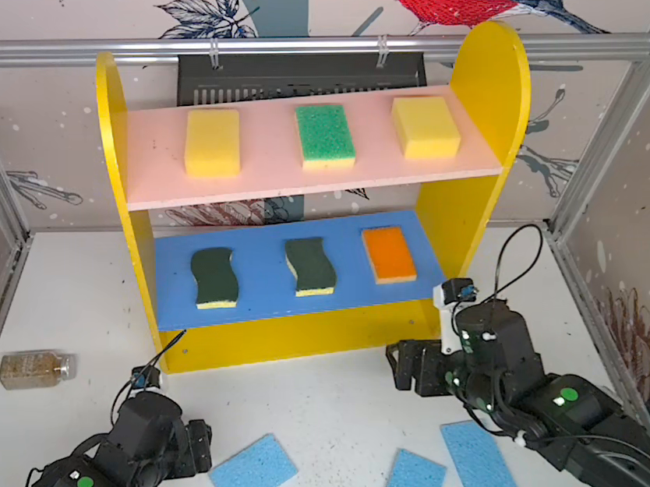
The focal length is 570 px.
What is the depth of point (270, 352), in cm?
102.8
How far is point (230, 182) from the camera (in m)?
0.72
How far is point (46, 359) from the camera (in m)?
0.98
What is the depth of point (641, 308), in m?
1.01
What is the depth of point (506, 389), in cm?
57.8
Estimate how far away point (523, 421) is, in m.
0.55
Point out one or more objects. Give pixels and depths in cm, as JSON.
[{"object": "orange sponge", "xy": [391, 261], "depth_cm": 96.7}, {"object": "green yellow sponge", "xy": [326, 144], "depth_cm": 73.9}, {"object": "seasoning jar", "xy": [28, 369], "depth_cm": 96.1}, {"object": "pink upper shelf board", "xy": [269, 150], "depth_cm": 75.8}, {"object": "black vent panel", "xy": [203, 80], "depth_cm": 95.6}, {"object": "yellow shelf frame", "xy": [502, 91], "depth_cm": 68.5}]
